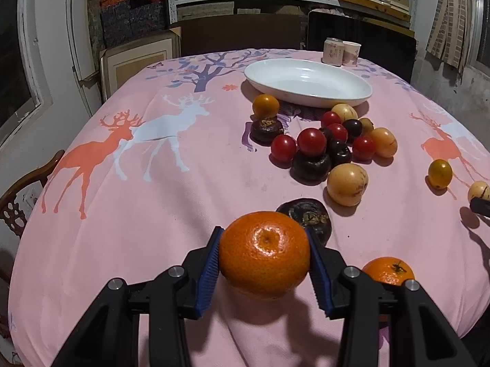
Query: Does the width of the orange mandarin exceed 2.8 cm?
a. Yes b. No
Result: a
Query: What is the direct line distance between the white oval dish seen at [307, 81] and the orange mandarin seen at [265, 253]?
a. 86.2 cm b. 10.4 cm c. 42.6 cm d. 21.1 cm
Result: c
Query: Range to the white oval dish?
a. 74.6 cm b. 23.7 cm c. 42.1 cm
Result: c
